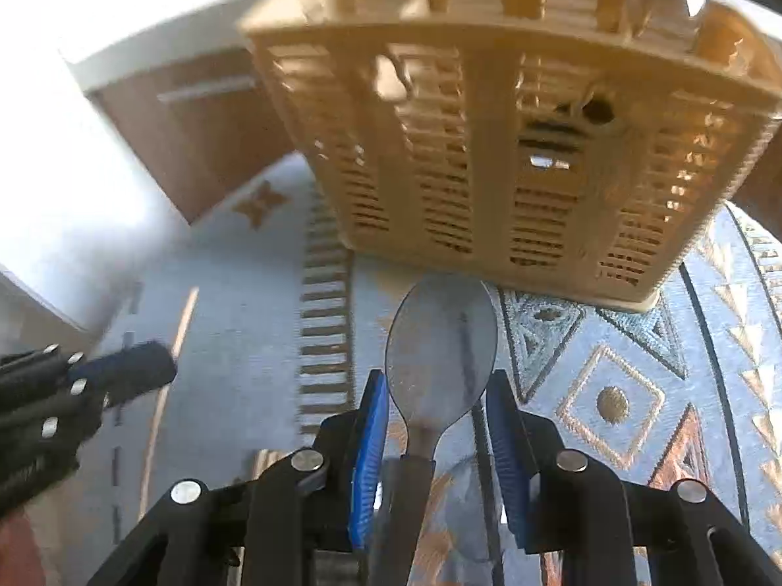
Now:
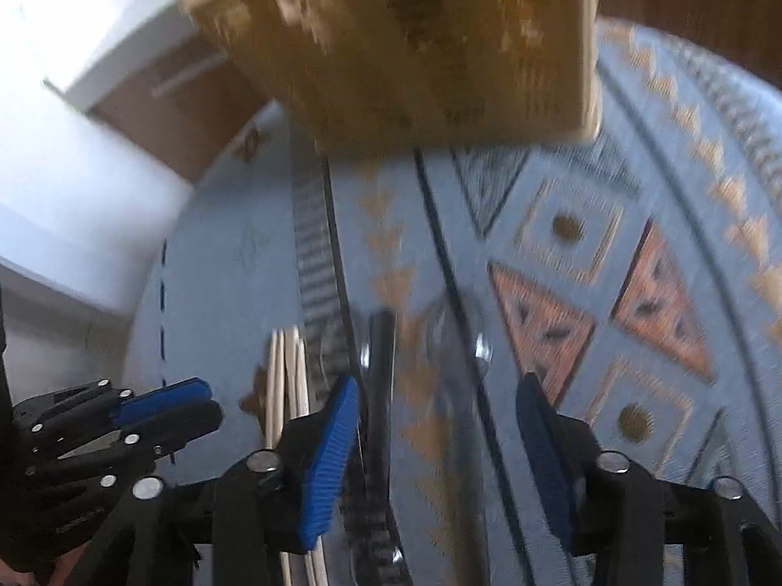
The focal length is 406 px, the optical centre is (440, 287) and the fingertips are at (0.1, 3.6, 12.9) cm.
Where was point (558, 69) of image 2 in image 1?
[662, 245]
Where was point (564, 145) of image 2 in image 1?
[620, 314]
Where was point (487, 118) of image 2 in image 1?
[557, 270]
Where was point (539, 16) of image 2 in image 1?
[678, 191]
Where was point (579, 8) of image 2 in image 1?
[718, 197]
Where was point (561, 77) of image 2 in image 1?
[660, 253]
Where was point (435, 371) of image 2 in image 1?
[451, 536]
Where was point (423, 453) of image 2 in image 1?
out of view
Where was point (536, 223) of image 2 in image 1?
[582, 396]
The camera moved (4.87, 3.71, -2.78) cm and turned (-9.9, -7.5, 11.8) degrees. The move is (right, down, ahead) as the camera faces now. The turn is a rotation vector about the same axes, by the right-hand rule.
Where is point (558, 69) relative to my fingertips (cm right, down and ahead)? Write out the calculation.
Same point in image 1: (662, 245)
Lens distortion: large, but it mostly cancels out here
With the camera's turn undone = (662, 245) rotated by (9.9, 7.5, -11.8) degrees = (726, 108)
Shift in x = 726 − 558 = 168 px
Pixels from centre = 726 − 440 = 286 px
Depth = (focal length × move right − pixels from centre × move ahead) / shift = (406 × 4.87 − 286 × (-2.78)) / 168 = (1977.22 − (-795.08)) / 168 = 2772.3 / 168 = 16.5 cm
Right of the camera ≈ 5.6 cm
Down from the camera ≈ -10.2 cm
From the fingertips = (right, down, depth) − fingertips = (5.6, -10.2, 16.5) − (0.1, 3.6, 12.9) = (5.5, -13.8, 3.6) cm
Between the fingers? no
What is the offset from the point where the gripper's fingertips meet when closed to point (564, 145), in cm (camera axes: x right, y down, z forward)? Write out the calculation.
Same point in image 1: (620, 314)
Lens distortion: small
With the camera's turn undone = (620, 314) rotated by (9.9, 7.5, -11.8) degrees = (685, 197)
Shift in x = 685 − 564 = 121 px
Pixels from centre = 685 − 440 = 245 px
Depth = (focal length × move right − pixels from centre × move ahead) / shift = (406 × 4.87 − 245 × (-2.78)) / 121 = (1977.22 − (-681.1)) / 121 = 2658.32 / 121 = 22.0 cm
Right of the camera ≈ 7.3 cm
Down from the camera ≈ -8.4 cm
From the fingertips = (right, down, depth) − fingertips = (7.3, -8.4, 22.0) − (0.1, 3.6, 12.9) = (7.2, -12.0, 9.1) cm
Between the fingers? no
